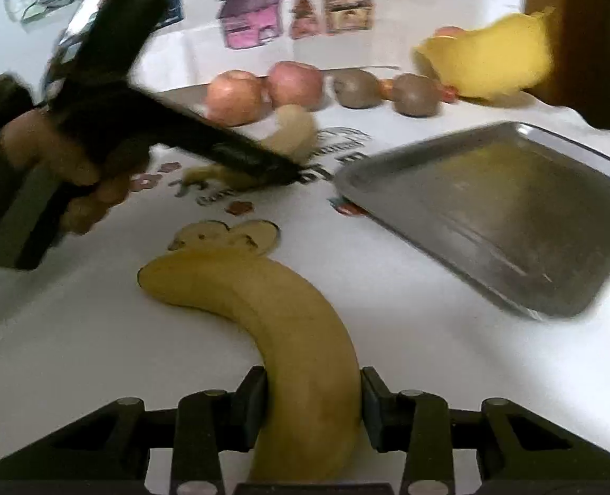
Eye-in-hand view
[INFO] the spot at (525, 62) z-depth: 0.401 meters
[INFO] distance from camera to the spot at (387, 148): 0.358 meters
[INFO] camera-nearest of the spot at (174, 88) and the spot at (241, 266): the spot at (241, 266)
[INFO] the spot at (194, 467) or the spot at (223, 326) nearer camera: the spot at (194, 467)
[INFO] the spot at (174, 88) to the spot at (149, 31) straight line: 0.267 meters
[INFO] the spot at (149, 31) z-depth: 0.158 meters
